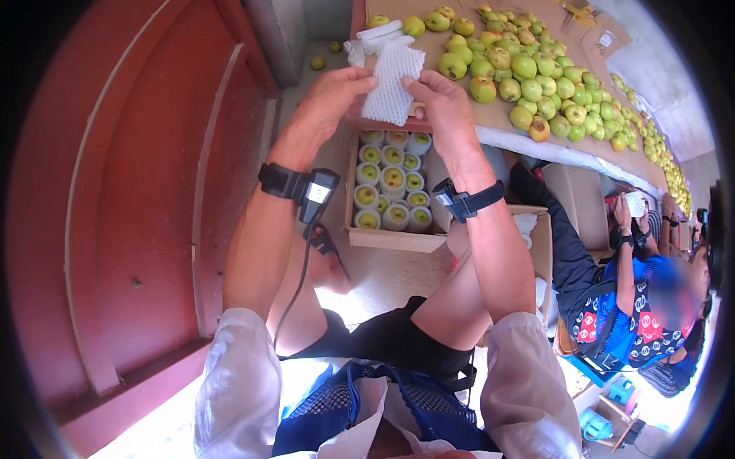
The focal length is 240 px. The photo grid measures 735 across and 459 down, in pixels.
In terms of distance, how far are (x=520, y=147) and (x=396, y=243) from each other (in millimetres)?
392

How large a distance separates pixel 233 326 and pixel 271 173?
0.620 feet

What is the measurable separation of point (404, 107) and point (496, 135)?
0.851ft

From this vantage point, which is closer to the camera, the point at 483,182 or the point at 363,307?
the point at 483,182

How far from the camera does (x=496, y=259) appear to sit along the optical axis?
0.277 metres

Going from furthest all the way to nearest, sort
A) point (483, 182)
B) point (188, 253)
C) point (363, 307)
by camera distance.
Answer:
point (363, 307)
point (188, 253)
point (483, 182)

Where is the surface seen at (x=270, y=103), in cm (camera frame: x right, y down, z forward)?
(-37.9, -50.3, 78.6)

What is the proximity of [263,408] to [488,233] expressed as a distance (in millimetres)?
337

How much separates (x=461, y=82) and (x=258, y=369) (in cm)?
64.8

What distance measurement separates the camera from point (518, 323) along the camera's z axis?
250mm

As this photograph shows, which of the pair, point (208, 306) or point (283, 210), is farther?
point (208, 306)

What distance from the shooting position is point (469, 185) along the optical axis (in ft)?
0.896

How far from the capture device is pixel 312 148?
272 mm

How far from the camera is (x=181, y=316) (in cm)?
33.9

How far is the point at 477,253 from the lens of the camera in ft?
0.986

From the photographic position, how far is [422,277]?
80.5 centimetres

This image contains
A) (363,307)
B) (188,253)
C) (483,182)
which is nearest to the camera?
(483,182)

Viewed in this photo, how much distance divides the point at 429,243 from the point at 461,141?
37.6 cm

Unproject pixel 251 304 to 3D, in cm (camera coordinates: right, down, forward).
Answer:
(-15.4, 9.9, 27.6)

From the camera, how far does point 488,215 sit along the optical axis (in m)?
0.271

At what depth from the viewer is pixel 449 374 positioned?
1.348 feet

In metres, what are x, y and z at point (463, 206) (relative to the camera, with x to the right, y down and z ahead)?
(0.124, -0.031, 0.289)

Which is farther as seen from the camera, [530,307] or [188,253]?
[188,253]
